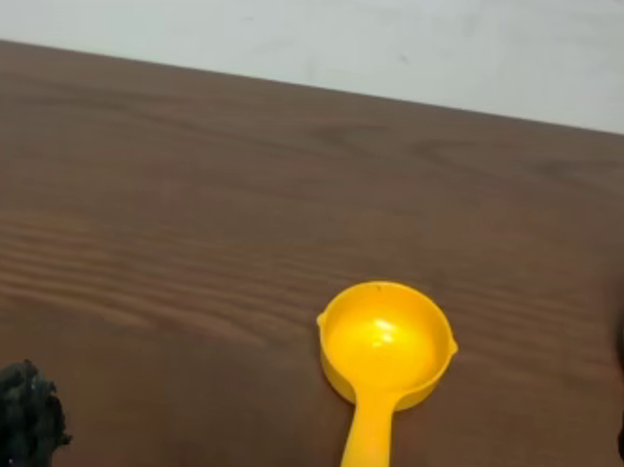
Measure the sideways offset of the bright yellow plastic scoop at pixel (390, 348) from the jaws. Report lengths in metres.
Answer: That's 0.022 metres to the right.
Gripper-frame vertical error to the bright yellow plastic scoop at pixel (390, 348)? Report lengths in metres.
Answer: Shift 0.139 metres down.
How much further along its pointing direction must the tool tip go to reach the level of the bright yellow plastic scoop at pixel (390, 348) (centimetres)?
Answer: 17.6 centimetres forward.
